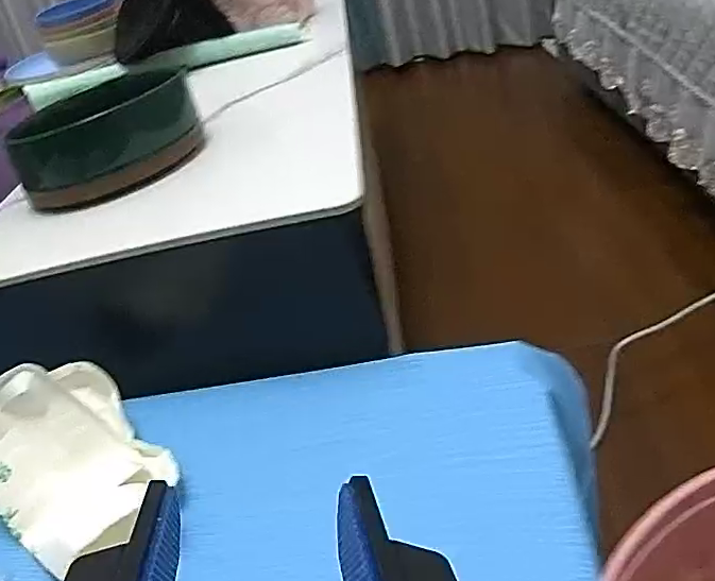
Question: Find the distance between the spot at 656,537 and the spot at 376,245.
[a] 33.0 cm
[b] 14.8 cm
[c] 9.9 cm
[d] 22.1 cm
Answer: d

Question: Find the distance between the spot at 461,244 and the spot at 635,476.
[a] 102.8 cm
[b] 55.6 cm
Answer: b

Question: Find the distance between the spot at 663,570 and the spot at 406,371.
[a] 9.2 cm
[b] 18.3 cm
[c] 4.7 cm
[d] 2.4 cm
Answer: b

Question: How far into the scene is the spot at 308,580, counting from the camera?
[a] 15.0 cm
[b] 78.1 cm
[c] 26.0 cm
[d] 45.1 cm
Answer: c

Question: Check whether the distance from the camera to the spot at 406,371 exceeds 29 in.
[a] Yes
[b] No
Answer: b

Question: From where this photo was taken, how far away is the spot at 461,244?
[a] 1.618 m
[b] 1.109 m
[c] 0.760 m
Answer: b

